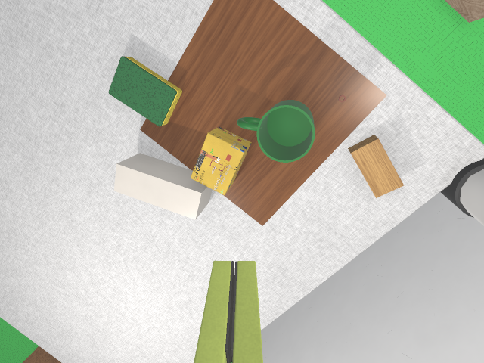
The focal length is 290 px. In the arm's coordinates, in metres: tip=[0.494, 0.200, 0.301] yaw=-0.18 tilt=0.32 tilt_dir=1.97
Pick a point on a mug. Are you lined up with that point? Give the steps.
Mug: pixel (283, 131)
Spot straight below the gripper: (289, 127)
Gap right in the picture ≈ -0.008 m
Gap up in the picture ≈ -0.007 m
Picture right, in the arm's axes = (cos(yaw), sin(yaw)) = (cos(-0.18), sin(-0.18)) = (0.984, -0.179)
Picture up, in the arm's axes = (-sin(yaw), cos(yaw)) = (0.179, 0.984)
Move = gap right * picture right + gap up * picture up = -0.008 * (0.984, -0.179) + (-0.007) * (0.179, 0.984) = (-0.009, -0.005) m
Goal = tip + move = (0.494, 0.200) + (-0.009, -0.005) = (0.485, 0.195) m
Length of the move = sqrt((-0.009)^2 + (-0.005)^2) = 0.010 m
Lined up (within 0.02 m)? 0.010 < 0.02, so yes
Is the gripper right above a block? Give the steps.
Block: pixel (376, 166)
Spot straight below the gripper: (289, 127)
Gap right in the picture ≈ 0.133 m
Gap up in the picture ≈ -0.052 m
Picture right, in the arm's axes = (cos(yaw), sin(yaw)) = (cos(-0.18), sin(-0.18)) = (0.984, -0.179)
Picture up, in the arm's axes = (-sin(yaw), cos(yaw)) = (0.179, 0.984)
Move = gap right * picture right + gap up * picture up = 0.133 * (0.984, -0.179) + (-0.052) * (0.179, 0.984) = (0.122, -0.075) m
Goal = tip + move = (0.494, 0.200) + (0.122, -0.075) = (0.616, 0.125) m
Length of the move = sqrt(0.122^2 + (-0.075)^2) = 0.143 m
Lined up (within 0.02 m)? 0.143 >= 0.02, so no
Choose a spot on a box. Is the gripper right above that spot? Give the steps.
Box: pixel (220, 159)
Spot straight below the gripper: (289, 127)
Gap right in the picture ≈ -0.101 m
Gap up in the picture ≈ -0.044 m
Picture right, in the arm's axes = (cos(yaw), sin(yaw)) = (cos(-0.18), sin(-0.18)) = (0.984, -0.179)
Picture up, in the arm's axes = (-sin(yaw), cos(yaw)) = (0.179, 0.984)
Move = gap right * picture right + gap up * picture up = -0.101 * (0.984, -0.179) + (-0.044) * (0.179, 0.984) = (-0.107, -0.025) m
Goal = tip + move = (0.494, 0.200) + (-0.107, -0.025) = (0.387, 0.175) m
Length of the move = sqrt((-0.107)^2 + (-0.025)^2) = 0.110 m
Lined up (within 0.02 m)? 0.110 >= 0.02, so no
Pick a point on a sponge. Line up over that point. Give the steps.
Sponge: pixel (144, 91)
Spot straight below the gripper: (289, 127)
Gap right in the picture ≈ -0.236 m
Gap up in the picture ≈ 0.058 m
Picture right, in the arm's axes = (cos(yaw), sin(yaw)) = (cos(-0.18), sin(-0.18)) = (0.984, -0.179)
Picture up, in the arm's axes = (-sin(yaw), cos(yaw)) = (0.179, 0.984)
Move = gap right * picture right + gap up * picture up = -0.236 * (0.984, -0.179) + 0.058 * (0.179, 0.984) = (-0.222, 0.099) m
Goal = tip + move = (0.494, 0.200) + (-0.222, 0.099) = (0.272, 0.299) m
Length of the move = sqrt((-0.222)^2 + 0.099^2) = 0.243 m
Already lined up (within 0.02 m)? 0.243 >= 0.02, so no
